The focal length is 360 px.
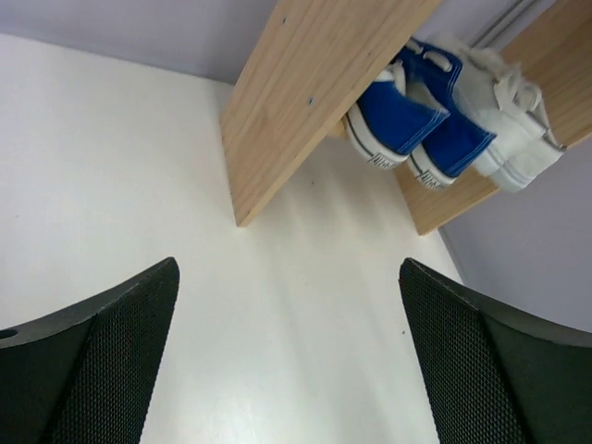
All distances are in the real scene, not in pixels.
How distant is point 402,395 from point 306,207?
1.017 ft

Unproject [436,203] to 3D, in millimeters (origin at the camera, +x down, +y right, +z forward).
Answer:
(-40, 263, 685)

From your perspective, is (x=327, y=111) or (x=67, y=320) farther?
(x=327, y=111)

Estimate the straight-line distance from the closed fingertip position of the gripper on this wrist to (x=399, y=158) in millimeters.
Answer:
238

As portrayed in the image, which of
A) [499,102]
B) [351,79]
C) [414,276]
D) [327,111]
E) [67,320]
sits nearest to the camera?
[67,320]

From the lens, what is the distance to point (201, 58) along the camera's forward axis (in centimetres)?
60.3

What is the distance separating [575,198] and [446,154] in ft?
1.451

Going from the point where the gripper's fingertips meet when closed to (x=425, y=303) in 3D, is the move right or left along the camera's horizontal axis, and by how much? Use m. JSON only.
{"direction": "right", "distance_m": 0.047}

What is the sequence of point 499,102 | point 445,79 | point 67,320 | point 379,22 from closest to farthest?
point 67,320 → point 379,22 → point 445,79 → point 499,102

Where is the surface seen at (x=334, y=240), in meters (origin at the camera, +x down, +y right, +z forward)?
(0.027, 0.060, 0.585)

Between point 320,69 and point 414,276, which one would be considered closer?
point 414,276

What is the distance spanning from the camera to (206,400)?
374 mm

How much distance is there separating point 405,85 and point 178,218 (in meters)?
0.308

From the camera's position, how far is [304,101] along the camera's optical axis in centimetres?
37.6

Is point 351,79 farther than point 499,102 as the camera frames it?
No

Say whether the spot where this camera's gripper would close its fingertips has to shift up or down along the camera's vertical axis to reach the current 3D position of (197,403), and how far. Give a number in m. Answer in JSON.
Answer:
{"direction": "down", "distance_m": 0.165}

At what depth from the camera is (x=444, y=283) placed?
11.4 centimetres

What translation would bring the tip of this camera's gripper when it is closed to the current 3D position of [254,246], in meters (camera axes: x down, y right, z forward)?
(0.013, -0.054, 0.351)

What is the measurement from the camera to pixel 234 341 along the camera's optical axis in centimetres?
41.9

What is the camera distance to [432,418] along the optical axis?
513mm

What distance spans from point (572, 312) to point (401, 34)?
0.630 m

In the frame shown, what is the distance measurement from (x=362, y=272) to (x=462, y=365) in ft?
1.609

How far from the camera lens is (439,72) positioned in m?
0.379

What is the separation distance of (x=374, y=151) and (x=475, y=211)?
0.536 m

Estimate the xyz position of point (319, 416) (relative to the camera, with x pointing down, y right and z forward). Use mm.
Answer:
(228, 27, 428)

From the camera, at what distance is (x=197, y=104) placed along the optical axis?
57.8 cm

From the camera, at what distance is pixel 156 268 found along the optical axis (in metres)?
0.132
